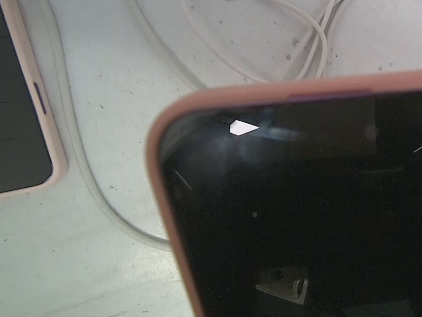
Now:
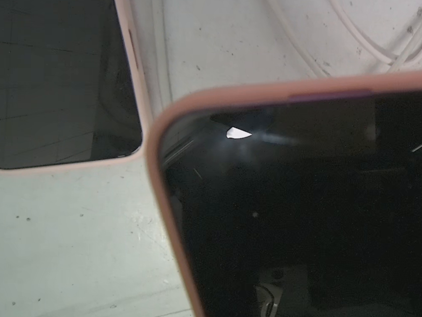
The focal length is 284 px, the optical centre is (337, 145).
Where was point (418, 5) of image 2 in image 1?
[292, 37]
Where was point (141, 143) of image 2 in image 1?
[52, 173]
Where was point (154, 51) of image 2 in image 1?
[60, 97]
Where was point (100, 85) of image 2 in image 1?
[12, 128]
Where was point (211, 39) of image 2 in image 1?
[110, 82]
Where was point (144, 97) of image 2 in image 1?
[53, 134]
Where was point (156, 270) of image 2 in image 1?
[79, 282]
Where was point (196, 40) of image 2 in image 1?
[97, 84]
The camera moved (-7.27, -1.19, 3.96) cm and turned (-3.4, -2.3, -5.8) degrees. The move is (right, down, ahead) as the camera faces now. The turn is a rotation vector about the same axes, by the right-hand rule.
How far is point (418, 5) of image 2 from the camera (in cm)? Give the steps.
Match in image 1: (292, 37)
Lens distortion: small, but non-square pixels can throw off triangulation
Depth by eye ≈ 19.0 cm
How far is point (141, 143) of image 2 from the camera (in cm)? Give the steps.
Match in image 1: (52, 173)
Lens distortion: small
Corrected for the turn = (52, 173) rotated by (3.4, 2.3, 5.8) degrees = (74, 128)
Parallax in x = 74 − 141 = -67 px
Pixels from centre = 74 − 337 = -263 px
Depth = (focal length × move right − pixels from centre × move ahead) / parallax = (284 × (-7.27) − (-263) × 3.96) / (-67) = (-2064.68 − (-1041.48)) / (-67) = -1023.2 / (-67) = 15.3 cm
